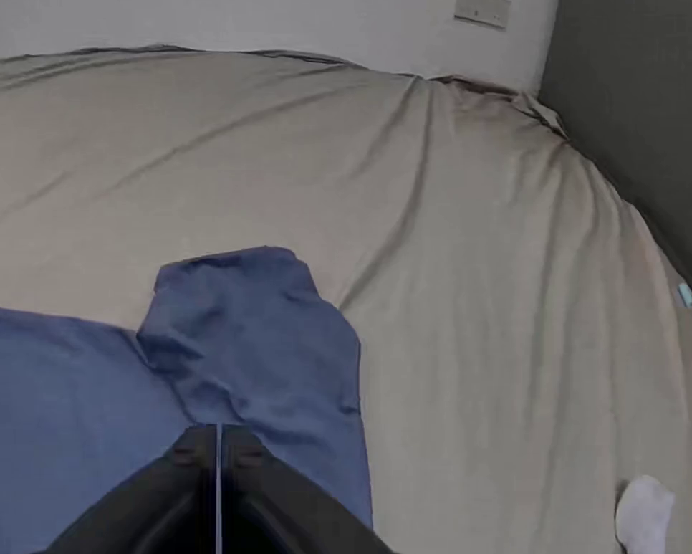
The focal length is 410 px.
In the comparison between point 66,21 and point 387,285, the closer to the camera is point 387,285.
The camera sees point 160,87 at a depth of 79.9 cm.
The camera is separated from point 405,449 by 31.9 cm.
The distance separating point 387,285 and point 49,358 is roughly 35.0 cm.
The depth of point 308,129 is 71.5 cm.
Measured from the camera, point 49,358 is 28.6 cm away.
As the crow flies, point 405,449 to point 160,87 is 88.2 cm.
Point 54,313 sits 32.0 cm from the camera.
